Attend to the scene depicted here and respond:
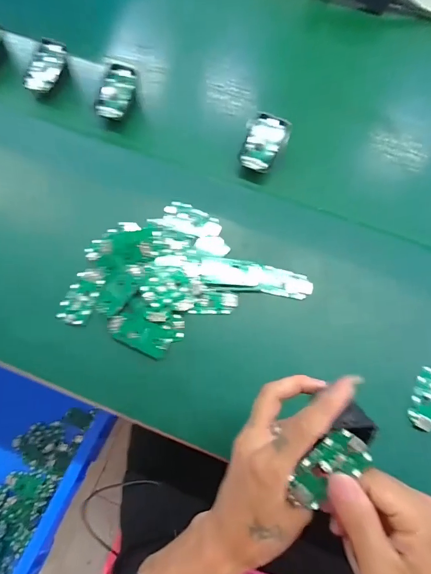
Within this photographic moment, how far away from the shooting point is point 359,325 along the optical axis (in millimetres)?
404

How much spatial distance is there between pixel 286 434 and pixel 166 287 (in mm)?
203

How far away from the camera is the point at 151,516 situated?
0.495m

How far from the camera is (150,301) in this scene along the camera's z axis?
387 millimetres

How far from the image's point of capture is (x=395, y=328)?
39.9 centimetres

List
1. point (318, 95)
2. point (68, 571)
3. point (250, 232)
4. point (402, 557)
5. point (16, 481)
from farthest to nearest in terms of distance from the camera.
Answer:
point (68, 571) > point (318, 95) > point (16, 481) > point (250, 232) > point (402, 557)

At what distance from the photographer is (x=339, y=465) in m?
0.256

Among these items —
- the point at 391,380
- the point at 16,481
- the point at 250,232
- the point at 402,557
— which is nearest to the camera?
the point at 402,557

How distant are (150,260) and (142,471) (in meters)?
0.309

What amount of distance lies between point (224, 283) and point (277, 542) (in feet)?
0.787

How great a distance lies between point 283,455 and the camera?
0.248 m

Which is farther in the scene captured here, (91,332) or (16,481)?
(16,481)

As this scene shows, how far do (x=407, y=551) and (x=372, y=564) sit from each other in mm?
24

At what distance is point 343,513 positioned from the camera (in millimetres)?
242

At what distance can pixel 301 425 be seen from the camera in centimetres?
24.9

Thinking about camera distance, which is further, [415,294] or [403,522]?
[415,294]

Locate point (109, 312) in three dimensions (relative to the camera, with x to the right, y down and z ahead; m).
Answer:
(-0.117, 0.028, 0.394)

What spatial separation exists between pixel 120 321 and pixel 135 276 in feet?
0.172

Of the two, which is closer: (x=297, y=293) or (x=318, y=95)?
(x=297, y=293)

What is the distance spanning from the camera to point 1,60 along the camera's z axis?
50.8 centimetres

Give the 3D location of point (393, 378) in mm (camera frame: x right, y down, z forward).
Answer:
(188, 97, 388)

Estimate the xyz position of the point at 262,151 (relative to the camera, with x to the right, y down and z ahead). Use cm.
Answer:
(5.8, -16.8, 45.0)

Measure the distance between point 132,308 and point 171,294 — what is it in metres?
0.045
